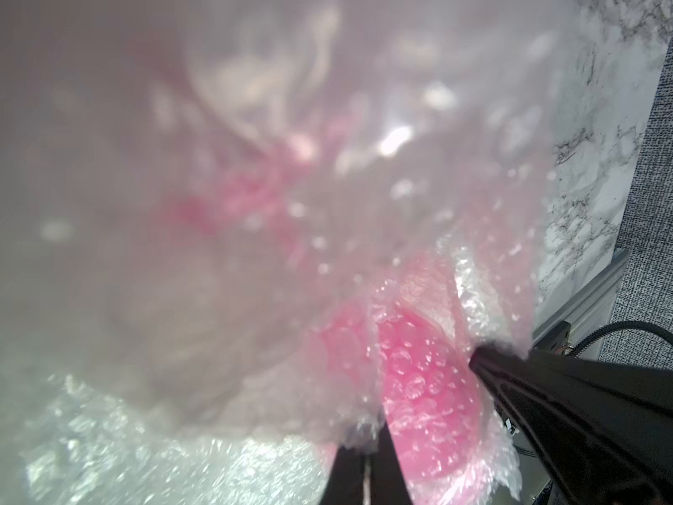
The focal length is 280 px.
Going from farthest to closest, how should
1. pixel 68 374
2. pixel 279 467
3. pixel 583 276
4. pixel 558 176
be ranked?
pixel 583 276, pixel 558 176, pixel 279 467, pixel 68 374

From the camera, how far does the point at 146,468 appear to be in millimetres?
135

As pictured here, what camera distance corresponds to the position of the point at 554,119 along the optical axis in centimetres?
22.2

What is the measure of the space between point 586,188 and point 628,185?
13.2cm

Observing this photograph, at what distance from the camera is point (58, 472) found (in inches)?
4.61

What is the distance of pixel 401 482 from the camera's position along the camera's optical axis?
60 mm

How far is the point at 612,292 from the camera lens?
1.450 feet

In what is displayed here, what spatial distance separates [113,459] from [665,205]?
655 millimetres

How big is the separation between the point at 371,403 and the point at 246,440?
103mm

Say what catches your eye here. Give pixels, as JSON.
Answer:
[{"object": "pink glass", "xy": [422, 376]}]

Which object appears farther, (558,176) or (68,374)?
(558,176)

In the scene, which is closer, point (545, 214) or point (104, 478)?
point (104, 478)

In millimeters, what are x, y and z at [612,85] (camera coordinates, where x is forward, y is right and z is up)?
(247, 260, 148)

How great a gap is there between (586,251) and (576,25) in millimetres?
256

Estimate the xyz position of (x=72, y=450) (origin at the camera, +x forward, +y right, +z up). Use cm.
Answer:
(11.8, -10.3, -7.3)

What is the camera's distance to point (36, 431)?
4.38 inches

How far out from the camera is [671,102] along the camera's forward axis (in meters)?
0.347

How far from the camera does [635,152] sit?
1.069ft
